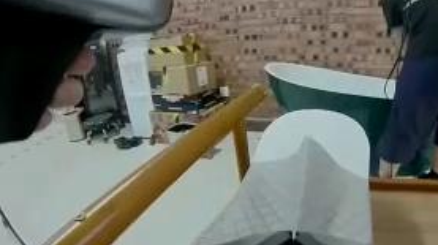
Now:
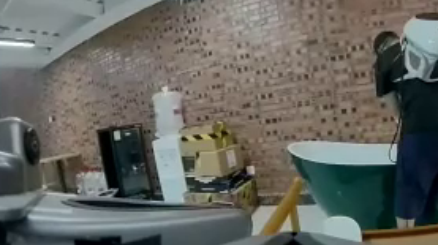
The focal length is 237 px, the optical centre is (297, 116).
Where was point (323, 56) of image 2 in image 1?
out of view
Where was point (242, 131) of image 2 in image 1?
[217, 48]
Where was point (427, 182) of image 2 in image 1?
[425, 123]
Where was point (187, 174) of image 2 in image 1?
[153, 92]
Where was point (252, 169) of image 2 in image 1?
[225, 91]
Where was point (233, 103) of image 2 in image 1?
[209, 14]
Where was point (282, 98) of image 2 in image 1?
[265, 13]
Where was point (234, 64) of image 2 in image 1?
out of view
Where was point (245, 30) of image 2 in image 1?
out of view
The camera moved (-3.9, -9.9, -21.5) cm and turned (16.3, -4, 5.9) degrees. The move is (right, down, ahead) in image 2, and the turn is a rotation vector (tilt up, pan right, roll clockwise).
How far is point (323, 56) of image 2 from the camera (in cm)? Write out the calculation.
Same point in image 1: out of view, so can't triangulate
Depth by eye ~ 209.7 cm
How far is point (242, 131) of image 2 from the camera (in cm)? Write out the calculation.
Same point in image 1: (217, 48)
Lens distortion: small
Corrected for the turn = (217, 48) rotated by (-16.3, 4, -5.9) degrees = (235, 125)
Shift in x = 235 - 242 = -7 px, too small to triangulate
Depth by eye ~ 233.2 cm
